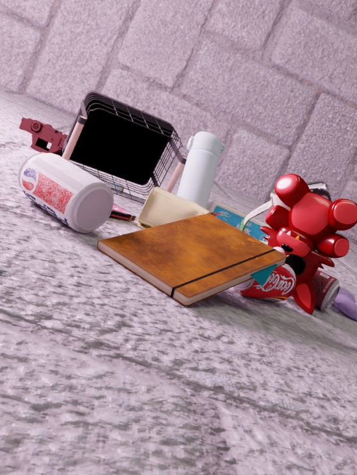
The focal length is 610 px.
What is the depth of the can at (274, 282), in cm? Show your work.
Opposite edges: (241, 294), (293, 270)
True size ≈ 8.9 cm
Apparent size = sqrt((293 - 241)^2 + (294 - 270)^2) = 57 px
Distance from the camera = focal length * true size / apparent size = 610 * 8.9 / 57 = 95.2 cm
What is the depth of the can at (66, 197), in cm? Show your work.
Opposite edges: (24, 162), (107, 218)
True size ≈ 14.4 cm
Apparent size = sqrt((107 - 24)^2 + (218 - 162)^2) = 100 px
Distance from the camera = focal length * true size / apparent size = 610 * 14.4 / 100 = 87.8 cm
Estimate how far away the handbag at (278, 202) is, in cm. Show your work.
Opposite edges: (239, 225), (329, 192)
True size ≈ 18.1 cm
Apparent size = sqrt((329 - 239)^2 + (225 - 192)^2) = 96 px
Distance from the camera = focal length * true size / apparent size = 610 * 18.1 / 96 = 115.0 cm
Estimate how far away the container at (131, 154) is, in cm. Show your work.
Opposite edges: (70, 130), (179, 176)
True size ≈ 25.2 cm
Apparent size = sqrt((179 - 70)^2 + (176 - 130)^2) = 118 px
Distance from the camera = focal length * true size / apparent size = 610 * 25.2 / 118 = 130.3 cm
